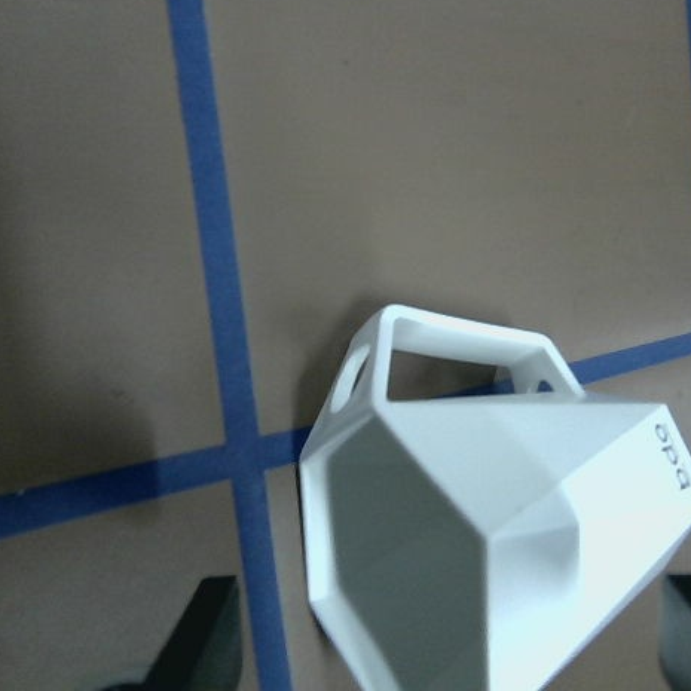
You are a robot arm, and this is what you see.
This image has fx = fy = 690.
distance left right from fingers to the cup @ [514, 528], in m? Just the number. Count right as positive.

+0.014

